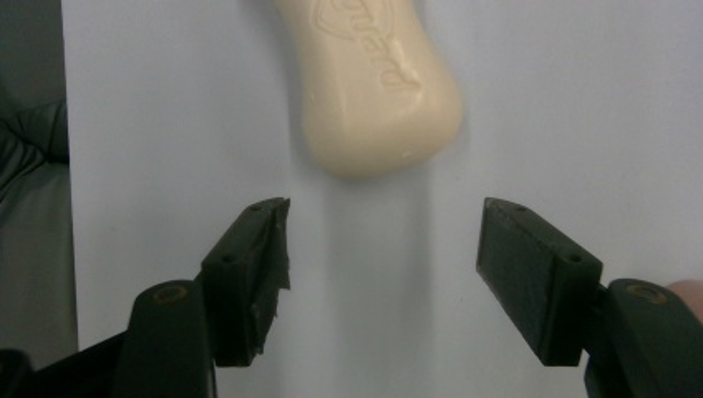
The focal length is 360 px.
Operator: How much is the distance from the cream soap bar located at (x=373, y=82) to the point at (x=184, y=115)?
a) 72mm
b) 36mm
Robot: a
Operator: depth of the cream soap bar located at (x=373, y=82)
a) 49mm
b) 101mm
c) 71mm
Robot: b
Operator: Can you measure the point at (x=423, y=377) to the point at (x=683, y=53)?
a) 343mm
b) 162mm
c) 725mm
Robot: b
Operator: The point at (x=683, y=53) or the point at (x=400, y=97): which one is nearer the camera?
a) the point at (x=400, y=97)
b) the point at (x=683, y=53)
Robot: a
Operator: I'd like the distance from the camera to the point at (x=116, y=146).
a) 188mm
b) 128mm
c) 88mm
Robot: b
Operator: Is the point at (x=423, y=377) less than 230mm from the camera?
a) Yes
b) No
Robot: a
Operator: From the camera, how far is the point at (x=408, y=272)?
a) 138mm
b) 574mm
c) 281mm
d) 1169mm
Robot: a
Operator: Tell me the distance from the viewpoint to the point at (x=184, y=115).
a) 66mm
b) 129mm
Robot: b
